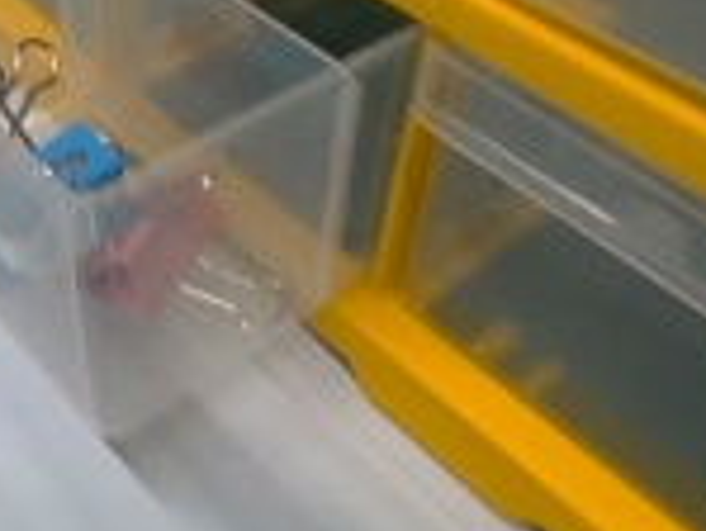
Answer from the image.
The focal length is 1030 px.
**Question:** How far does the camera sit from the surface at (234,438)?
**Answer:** About 266 millimeters.

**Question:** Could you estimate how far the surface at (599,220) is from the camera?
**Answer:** Looks like 197 millimeters.

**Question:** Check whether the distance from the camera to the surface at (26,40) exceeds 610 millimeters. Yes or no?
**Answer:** no

